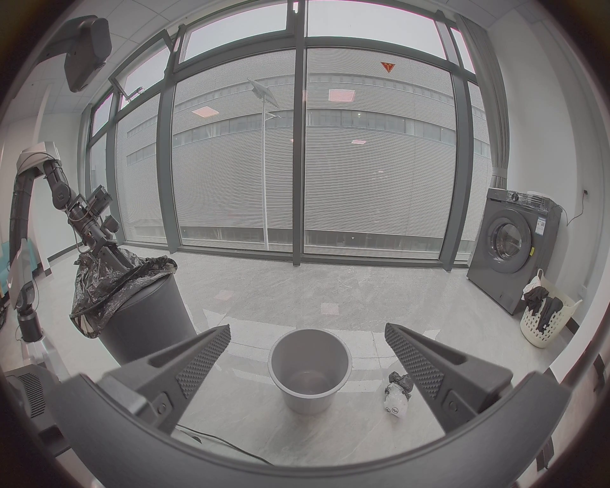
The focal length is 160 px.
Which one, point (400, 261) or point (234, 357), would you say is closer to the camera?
point (234, 357)

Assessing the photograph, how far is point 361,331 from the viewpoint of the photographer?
2.478 feet

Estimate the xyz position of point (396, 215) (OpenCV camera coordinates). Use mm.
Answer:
(815, -263, 1330)

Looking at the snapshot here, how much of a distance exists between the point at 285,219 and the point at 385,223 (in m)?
0.90

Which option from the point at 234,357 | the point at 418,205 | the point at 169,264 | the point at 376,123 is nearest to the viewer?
the point at 169,264

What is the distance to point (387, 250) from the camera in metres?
1.46

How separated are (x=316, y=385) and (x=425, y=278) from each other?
4.065 feet

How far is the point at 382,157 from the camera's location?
3.855 ft

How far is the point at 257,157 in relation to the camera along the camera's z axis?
1.28 meters

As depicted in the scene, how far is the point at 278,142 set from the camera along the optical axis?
1.23 m

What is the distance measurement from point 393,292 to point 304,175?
3.688ft

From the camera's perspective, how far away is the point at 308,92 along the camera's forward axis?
103.6cm

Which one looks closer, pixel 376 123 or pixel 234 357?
pixel 234 357

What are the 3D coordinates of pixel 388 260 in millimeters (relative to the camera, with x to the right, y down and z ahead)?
(777, 145, 1428)

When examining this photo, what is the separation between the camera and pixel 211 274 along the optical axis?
1253mm

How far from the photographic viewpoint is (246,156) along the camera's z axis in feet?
4.24

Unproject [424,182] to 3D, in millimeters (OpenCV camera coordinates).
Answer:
(1057, -553, 1197)

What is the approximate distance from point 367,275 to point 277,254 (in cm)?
83.0

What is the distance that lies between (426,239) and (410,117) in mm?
1114

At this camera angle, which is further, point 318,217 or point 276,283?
point 318,217

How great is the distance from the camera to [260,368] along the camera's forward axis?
0.56 meters

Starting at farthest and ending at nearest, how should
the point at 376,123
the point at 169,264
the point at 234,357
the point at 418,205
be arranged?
1. the point at 418,205
2. the point at 376,123
3. the point at 234,357
4. the point at 169,264

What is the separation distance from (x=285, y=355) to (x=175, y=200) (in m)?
1.94
